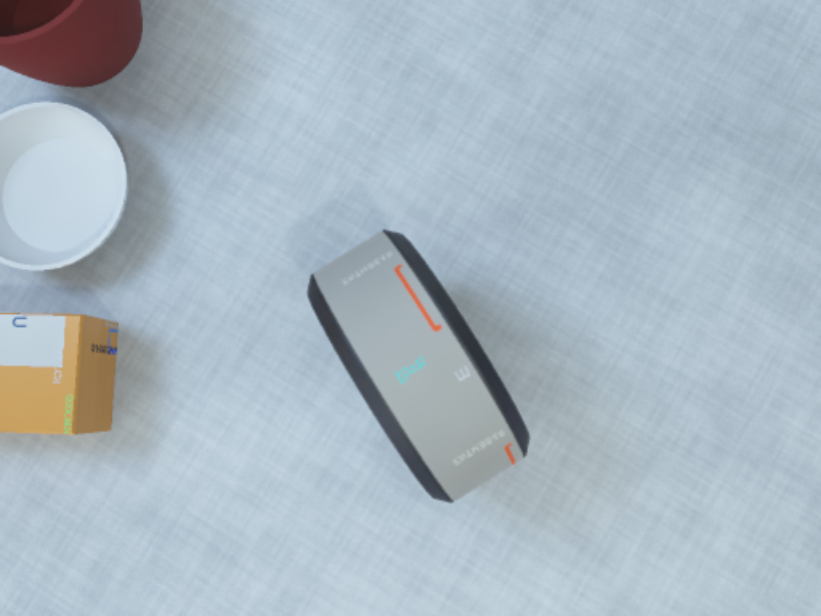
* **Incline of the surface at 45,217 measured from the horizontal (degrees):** 0 deg
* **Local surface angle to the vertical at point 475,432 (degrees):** 52 deg
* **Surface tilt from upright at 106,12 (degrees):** 3 deg
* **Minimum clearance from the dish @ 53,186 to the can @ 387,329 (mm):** 81 mm
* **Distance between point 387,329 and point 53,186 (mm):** 166 mm
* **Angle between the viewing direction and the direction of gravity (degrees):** 6 deg
